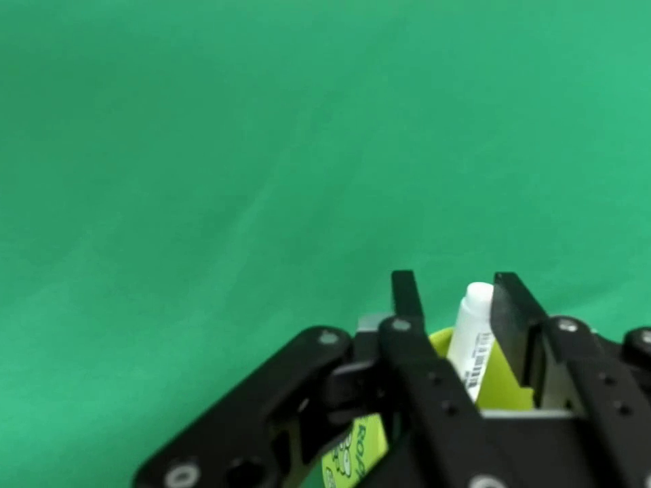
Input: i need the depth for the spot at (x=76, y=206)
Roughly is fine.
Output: approximately 29 cm
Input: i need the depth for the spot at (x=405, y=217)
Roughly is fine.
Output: approximately 33 cm
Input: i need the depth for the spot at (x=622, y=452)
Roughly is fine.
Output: approximately 7 cm
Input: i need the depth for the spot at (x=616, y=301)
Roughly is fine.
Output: approximately 34 cm
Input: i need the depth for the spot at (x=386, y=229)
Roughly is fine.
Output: approximately 32 cm
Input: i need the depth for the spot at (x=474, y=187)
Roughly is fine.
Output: approximately 36 cm
